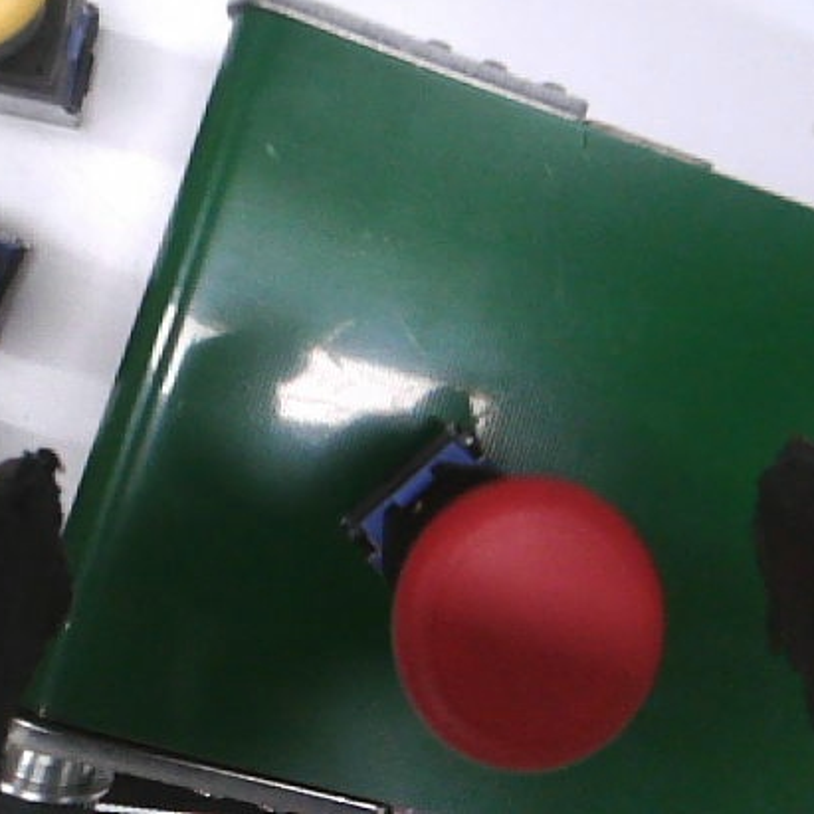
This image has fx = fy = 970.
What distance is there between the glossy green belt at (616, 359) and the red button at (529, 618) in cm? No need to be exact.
Approx. 8 cm
